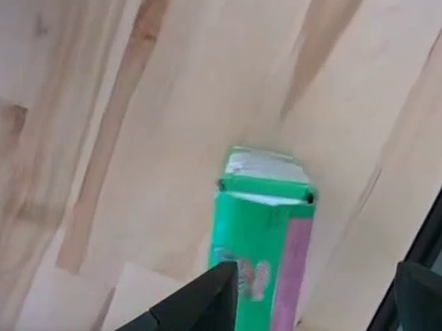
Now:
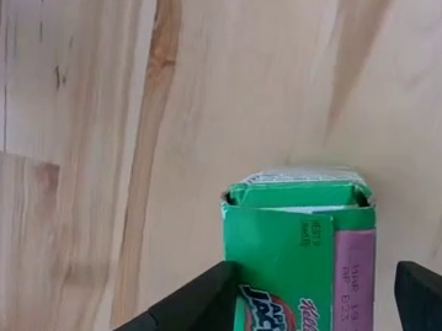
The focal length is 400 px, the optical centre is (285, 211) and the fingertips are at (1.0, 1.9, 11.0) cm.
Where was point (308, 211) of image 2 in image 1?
[275, 203]
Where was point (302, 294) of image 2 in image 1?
[261, 259]
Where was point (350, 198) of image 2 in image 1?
[303, 196]
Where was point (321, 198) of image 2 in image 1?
[284, 193]
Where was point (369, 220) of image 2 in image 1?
[312, 212]
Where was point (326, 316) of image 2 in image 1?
[274, 275]
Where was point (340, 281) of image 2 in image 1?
[287, 252]
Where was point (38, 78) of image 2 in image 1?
[18, 22]
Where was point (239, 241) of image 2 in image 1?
[225, 220]
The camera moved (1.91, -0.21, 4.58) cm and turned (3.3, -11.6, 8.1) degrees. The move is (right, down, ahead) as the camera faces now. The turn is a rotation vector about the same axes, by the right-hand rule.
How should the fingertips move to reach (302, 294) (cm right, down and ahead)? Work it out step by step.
Same point in image 1: (261, 259)
Lens distortion: small
Corrected for the turn = (261, 259) rotated by (-3.3, 11.6, -8.1) degrees = (351, 280)
Disparity in x = 351 - 302 = 49 px
Pixels from centre = 351 - 285 = 66 px
Depth = (focal length * move right - pixels from centre * move ahead) / disparity = (400 * 1.91 - 66 * 4.58) / 49 = (764 - 302.28) / 49 = 461.72 / 49 = 9.4 cm
Right of the camera = (x - centre x) * depth / focal length = (302 - 285) * 9.4 / 400 = 0.4 cm
Down from the camera = (y - centre y) * depth / focal length = (294 - 211) * 9.4 / 400 = 2.0 cm
Offset = (right, down, depth) - fingertips = (0.4, 2.0, 9.4) - (1.0, 1.9, 11.0) = (-0.6, 0.1, -1.6) cm
Would closing now pinch that exact spot? yes
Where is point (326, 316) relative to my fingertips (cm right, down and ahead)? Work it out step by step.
Same point in image 1: (274, 275)
Lens distortion: small
Corrected for the turn = (274, 275) rotated by (-3.3, 11.6, -8.1) degrees = (367, 295)
Disparity in x = 367 - 326 = 41 px
Pixels from centre = 367 - 285 = 82 px
Depth = (focal length * move right - pixels from centre * move ahead) / disparity = (400 * 1.91 - 82 * 4.58) / 41 = (764 - 375.56) / 41 = 388.44 / 41 = 9.5 cm
Right of the camera = (x - centre x) * depth / focal length = (326 - 285) * 9.5 / 400 = 1.0 cm
Down from the camera = (y - centre y) * depth / focal length = (316 - 211) * 9.5 / 400 = 2.5 cm
Offset = (right, down, depth) - fingertips = (1.0, 2.5, 9.5) - (1.0, 1.9, 11.0) = (0.0, 0.6, -1.5) cm
Would closing now pinch that exact spot? yes
